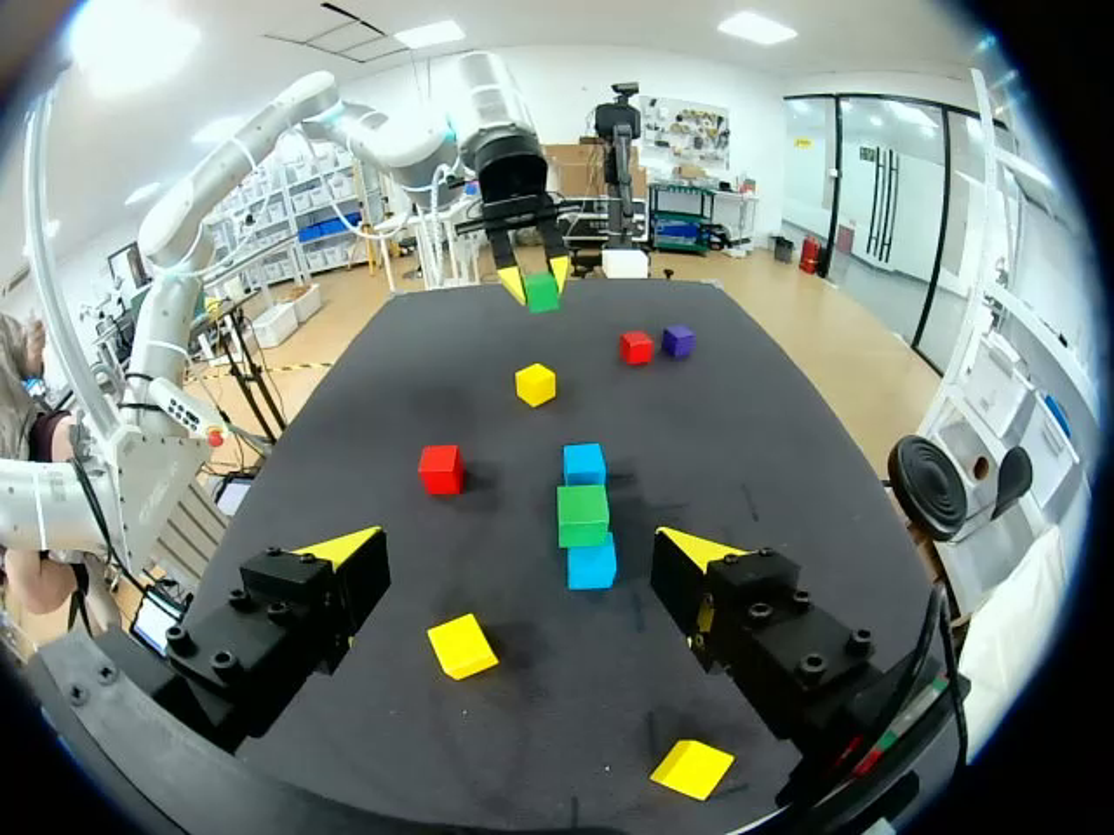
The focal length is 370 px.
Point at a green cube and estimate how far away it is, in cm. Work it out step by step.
Pixel: (582, 505)
Endpoints: (557, 516), (608, 516)
Size in pixels = 608 - 557 = 51 px
Real size ≈ 3.0 cm
Depth = focal length * real size / size in pixels = 370 * 3.0 / 51 = 21.8 cm
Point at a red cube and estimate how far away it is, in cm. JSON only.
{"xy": [442, 465], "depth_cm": 29.0}
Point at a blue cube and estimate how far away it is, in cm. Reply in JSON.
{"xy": [594, 566], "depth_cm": 21.5}
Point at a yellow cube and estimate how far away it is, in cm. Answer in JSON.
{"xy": [462, 647], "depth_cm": 17.2}
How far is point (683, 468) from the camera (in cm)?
30.9
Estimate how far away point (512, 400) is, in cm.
40.5
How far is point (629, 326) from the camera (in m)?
0.532
